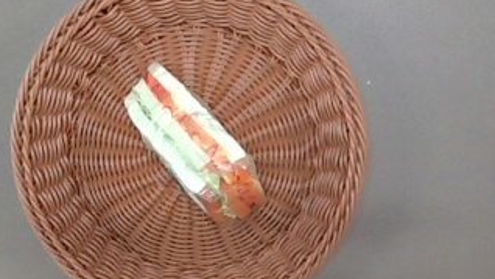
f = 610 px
The width across the basket works out to 11.4 inches.
The depth of the basket is 21.6 inches.
